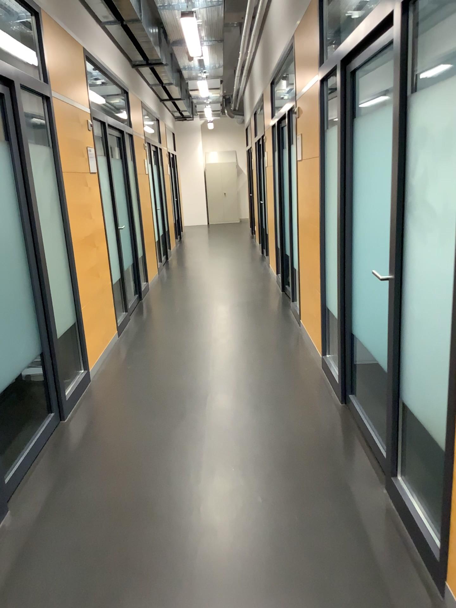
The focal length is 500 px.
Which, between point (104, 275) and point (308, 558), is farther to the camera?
point (104, 275)

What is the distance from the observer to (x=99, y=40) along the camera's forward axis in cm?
475

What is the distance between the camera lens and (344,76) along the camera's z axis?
9.19 feet

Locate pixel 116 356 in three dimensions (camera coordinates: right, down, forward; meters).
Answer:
(-0.95, 0.51, 4.32)

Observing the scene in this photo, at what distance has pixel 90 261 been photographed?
13.2 ft

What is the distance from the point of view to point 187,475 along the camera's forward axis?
2.59 meters

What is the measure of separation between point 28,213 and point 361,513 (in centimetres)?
230

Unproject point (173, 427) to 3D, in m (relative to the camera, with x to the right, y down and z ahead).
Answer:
(-0.33, 0.80, 3.09)

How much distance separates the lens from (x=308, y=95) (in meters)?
3.63

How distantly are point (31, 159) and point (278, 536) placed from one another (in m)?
2.52

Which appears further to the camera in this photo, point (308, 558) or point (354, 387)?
point (354, 387)

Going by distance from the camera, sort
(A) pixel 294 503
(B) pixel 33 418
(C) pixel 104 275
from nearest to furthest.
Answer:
(A) pixel 294 503 → (B) pixel 33 418 → (C) pixel 104 275

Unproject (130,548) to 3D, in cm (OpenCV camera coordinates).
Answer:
(-40, 104, 209)

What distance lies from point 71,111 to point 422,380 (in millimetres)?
3017

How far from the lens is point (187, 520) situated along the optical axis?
2.25m

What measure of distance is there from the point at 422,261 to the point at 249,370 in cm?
225

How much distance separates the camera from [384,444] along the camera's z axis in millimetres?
2447

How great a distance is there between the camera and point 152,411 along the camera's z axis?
333cm

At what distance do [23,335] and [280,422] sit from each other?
158 cm

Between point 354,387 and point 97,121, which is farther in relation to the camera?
point 97,121

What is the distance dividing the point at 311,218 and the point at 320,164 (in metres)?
0.57

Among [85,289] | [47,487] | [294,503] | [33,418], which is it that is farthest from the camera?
[85,289]

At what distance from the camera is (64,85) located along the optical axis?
138 inches
